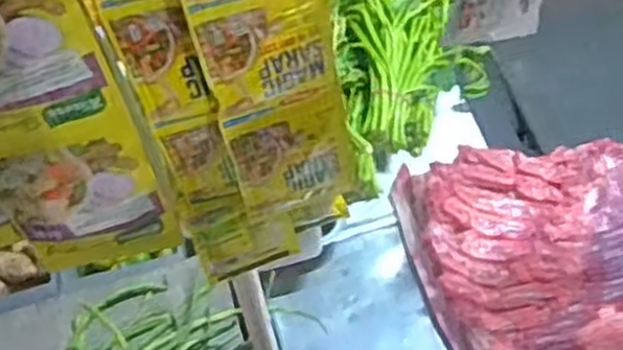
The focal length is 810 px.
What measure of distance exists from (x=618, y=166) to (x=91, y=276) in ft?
2.034

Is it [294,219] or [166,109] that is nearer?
[166,109]

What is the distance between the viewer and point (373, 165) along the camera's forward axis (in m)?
1.010

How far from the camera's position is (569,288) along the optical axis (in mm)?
870

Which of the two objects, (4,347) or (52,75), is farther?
(4,347)

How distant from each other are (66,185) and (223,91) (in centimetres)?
11.9

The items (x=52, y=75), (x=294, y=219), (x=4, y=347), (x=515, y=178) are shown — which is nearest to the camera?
(x=52, y=75)

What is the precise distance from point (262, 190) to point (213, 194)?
4.2 cm

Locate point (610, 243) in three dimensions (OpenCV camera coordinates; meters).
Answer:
(0.346, 0.079, 0.900)

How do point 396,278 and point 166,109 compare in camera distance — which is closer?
point 166,109

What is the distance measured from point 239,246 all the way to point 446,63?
590 millimetres

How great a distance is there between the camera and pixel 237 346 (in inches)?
29.13

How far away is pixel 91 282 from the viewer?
0.835 m

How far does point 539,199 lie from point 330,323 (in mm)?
286

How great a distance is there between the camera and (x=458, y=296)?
871 millimetres

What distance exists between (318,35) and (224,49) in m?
0.048

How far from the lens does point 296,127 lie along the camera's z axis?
0.455 m

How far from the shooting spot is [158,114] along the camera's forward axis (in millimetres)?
441

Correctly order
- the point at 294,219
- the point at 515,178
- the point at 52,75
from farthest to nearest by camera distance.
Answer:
the point at 515,178 > the point at 294,219 > the point at 52,75

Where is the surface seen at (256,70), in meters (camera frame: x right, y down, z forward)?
(-0.027, -0.052, 0.418)

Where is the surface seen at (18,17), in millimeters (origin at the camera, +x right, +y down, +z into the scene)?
(-129, -69, 383)

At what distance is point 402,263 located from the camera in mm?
962

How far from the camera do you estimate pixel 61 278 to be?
0.850 meters
